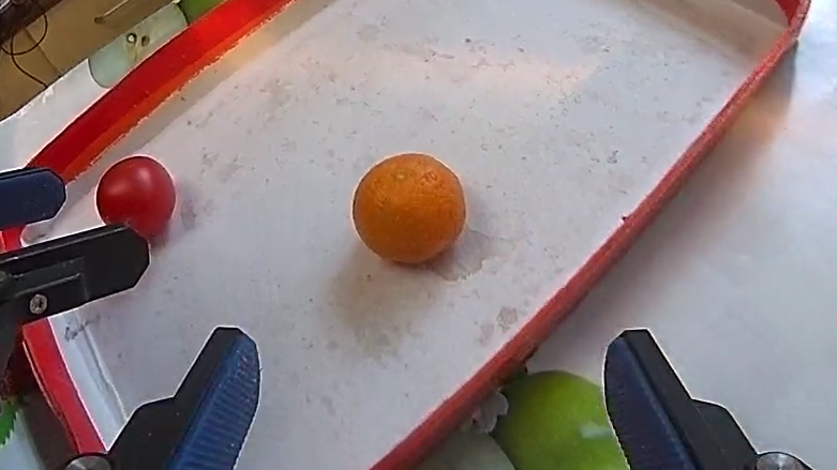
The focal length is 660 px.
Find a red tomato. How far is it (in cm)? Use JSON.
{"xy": [139, 197], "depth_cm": 22.8}
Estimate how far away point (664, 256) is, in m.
0.20
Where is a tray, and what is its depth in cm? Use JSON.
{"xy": [556, 38], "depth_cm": 26.4}
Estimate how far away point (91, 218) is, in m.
0.26
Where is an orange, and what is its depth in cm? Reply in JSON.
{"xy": [407, 207], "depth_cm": 19.6}
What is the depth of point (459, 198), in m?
0.20
